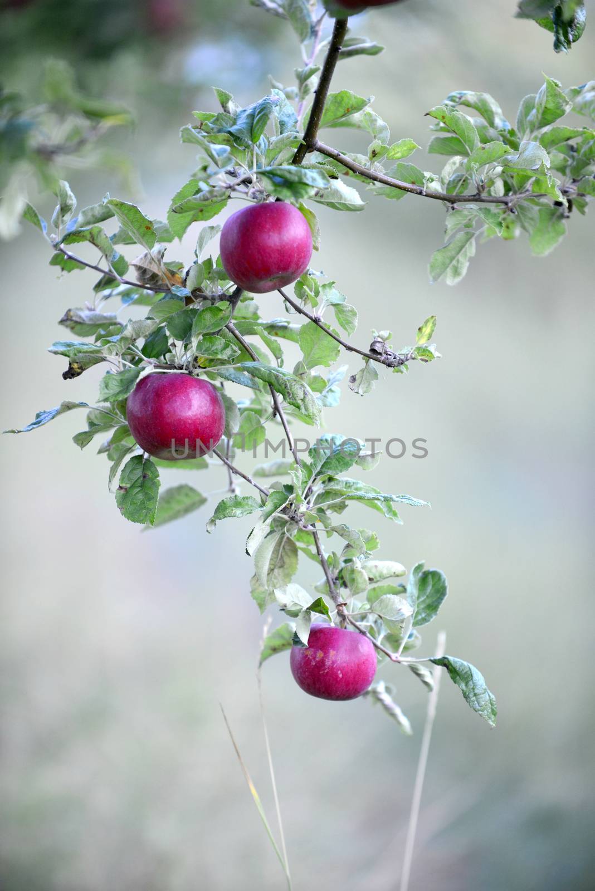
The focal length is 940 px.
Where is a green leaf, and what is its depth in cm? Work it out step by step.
Position in the image: (286, 387)
Edge pixels: (242, 362), (320, 412)
Size in pixels = sqrt((320 - 242)^2 + (412 - 362)^2) = 93 px
True size: about 6.4 cm
Distance = focal length * true size / size in pixels = 940 * 6.4 / 93 = 64.7 cm
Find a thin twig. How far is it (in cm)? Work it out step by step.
Position in the image: (414, 185)
Edge pixels: (309, 150), (572, 192)
Size in pixels = sqrt((572 - 309)^2 + (192 - 150)^2) = 266 px
True size: about 19.3 cm
Distance = focal length * true size / size in pixels = 940 * 19.3 / 266 = 68.2 cm
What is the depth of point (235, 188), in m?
0.65
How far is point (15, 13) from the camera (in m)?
0.91
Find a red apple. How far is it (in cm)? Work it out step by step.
Position in the image: (175, 415)
Edge pixels: (126, 405), (224, 427)
Size in pixels = sqrt((224 - 126)^2 + (427 - 405)^2) = 100 px
True size: about 7.0 cm
Distance = focal length * true size / size in pixels = 940 * 7.0 / 100 = 65.8 cm
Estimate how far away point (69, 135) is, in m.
0.48
